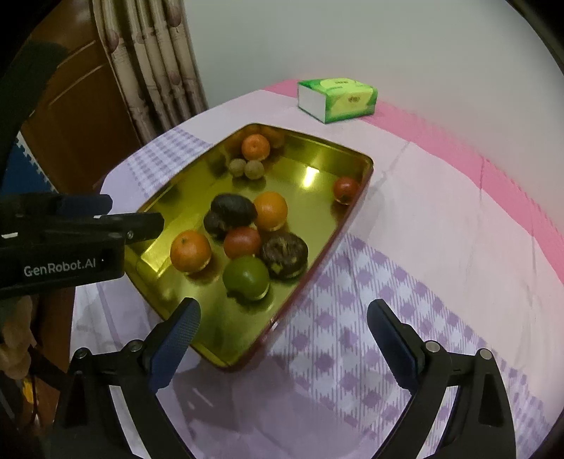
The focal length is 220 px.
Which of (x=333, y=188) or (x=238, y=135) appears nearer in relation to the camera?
(x=333, y=188)

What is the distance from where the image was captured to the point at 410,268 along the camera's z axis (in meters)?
0.18

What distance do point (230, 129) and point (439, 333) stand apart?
42.6 cm

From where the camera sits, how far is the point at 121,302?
181 mm

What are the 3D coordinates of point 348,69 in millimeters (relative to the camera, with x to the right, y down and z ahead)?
(168, -433, 410)

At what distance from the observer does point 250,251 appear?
18.2 centimetres

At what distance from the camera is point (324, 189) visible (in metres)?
0.25

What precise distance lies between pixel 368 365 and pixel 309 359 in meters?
0.05

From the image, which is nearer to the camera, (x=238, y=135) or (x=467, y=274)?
(x=467, y=274)

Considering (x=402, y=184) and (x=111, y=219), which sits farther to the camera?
(x=402, y=184)

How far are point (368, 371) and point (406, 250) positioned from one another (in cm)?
12.3

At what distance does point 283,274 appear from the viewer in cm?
17.9

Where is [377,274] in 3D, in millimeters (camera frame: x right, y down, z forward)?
(86, 32, 184)

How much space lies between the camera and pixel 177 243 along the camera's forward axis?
0.18 metres

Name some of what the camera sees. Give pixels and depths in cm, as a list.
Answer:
- gold tray [166, 201]: 21.2 cm
- green fruit [246, 277]: 15.8 cm
- green tissue box [337, 99]: 31.0 cm

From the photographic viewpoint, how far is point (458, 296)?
16.1 cm

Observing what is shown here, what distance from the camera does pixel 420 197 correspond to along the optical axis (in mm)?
236

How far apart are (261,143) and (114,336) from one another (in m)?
0.29
